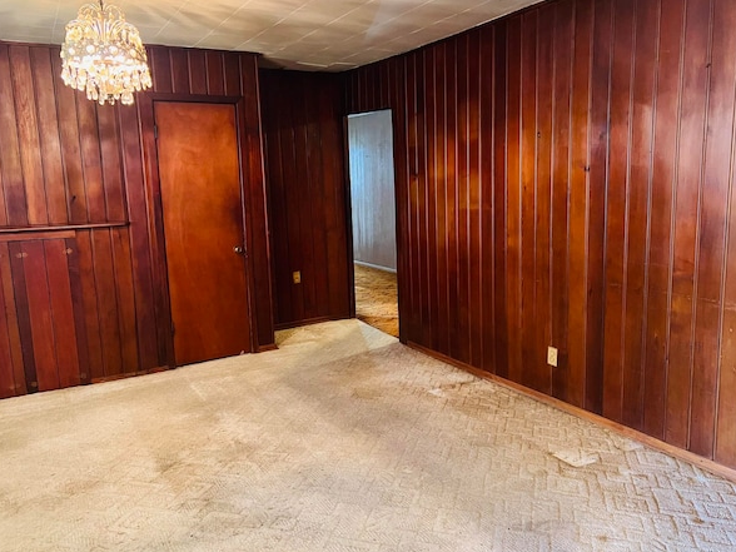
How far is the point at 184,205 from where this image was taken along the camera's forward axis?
433 centimetres

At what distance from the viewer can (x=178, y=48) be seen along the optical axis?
4.13 m

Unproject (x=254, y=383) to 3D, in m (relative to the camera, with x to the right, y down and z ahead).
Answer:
(-0.78, 0.74, 4.03)

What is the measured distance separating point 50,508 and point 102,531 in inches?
14.2

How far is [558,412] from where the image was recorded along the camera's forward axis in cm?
339

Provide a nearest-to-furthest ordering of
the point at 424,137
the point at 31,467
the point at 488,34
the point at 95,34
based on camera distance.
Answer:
1. the point at 95,34
2. the point at 31,467
3. the point at 488,34
4. the point at 424,137

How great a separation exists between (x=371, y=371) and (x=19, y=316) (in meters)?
2.42

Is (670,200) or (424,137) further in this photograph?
(424,137)

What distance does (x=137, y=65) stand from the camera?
2.54 metres

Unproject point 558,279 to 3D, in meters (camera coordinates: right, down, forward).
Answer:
(1.11, 0.02, 3.38)

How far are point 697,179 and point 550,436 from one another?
1.46 meters

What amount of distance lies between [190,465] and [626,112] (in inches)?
109

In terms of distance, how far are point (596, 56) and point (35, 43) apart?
3409 mm

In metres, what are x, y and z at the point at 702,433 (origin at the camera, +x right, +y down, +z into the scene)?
(1.56, 0.73, 2.71)

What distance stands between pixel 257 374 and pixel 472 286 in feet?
5.46

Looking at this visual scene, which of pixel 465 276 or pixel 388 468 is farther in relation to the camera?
pixel 465 276

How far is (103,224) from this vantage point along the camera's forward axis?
4068mm

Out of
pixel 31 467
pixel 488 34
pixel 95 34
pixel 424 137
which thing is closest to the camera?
pixel 95 34

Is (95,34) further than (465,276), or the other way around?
(465,276)

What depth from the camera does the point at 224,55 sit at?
4320mm

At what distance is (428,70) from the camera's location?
166 inches

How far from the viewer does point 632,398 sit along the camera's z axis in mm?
3018

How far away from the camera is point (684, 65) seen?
8.55 feet
